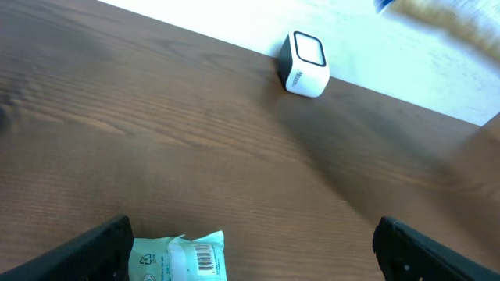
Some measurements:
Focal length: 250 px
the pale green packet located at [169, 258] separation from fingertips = 13 centimetres
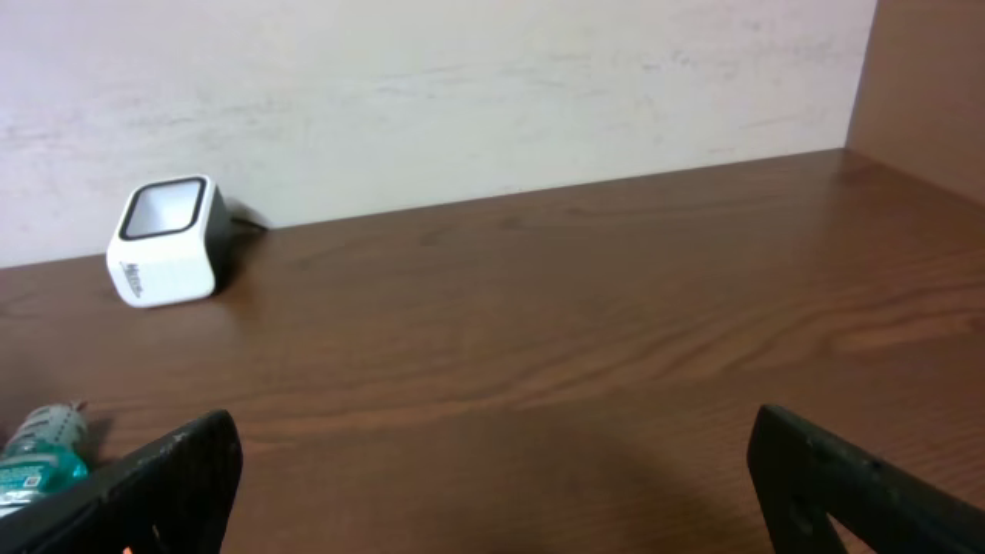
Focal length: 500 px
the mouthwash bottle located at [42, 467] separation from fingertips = 31 centimetres
